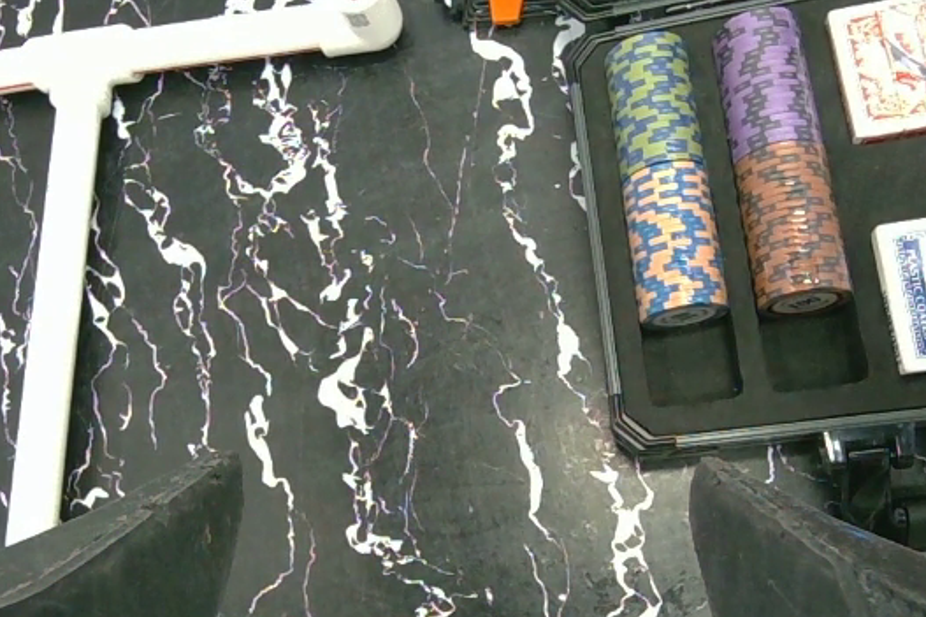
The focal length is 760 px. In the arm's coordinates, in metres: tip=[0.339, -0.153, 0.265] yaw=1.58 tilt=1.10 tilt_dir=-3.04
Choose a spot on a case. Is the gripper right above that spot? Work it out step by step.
Case: at (738, 380)
Going straight down, the gripper lands at: (559, 520)
Error right in the picture ≈ 0.085 m
Error up in the picture ≈ 0.059 m
Picture right, in the arm's axes = (cos(yaw), sin(yaw)) = (cos(1.58), sin(1.58)) = (-0.009, 1.000)
Picture up, in the arm's axes = (-sin(yaw), cos(yaw)) = (-1.000, -0.009)
Move = error right × picture right + error up × picture up = 0.085 × (-0.009, 1.000) + 0.059 × (-1.000, -0.009) = (-0.060, 0.084) m
Goal = tip + move = (0.339, -0.153) + (-0.060, 0.084) = (0.279, -0.069) m
Length of the move = √((-0.060)² + 0.084²) = 0.103 m
Lined up (within 0.02 m)? 0.103 ≥ 0.02, so no
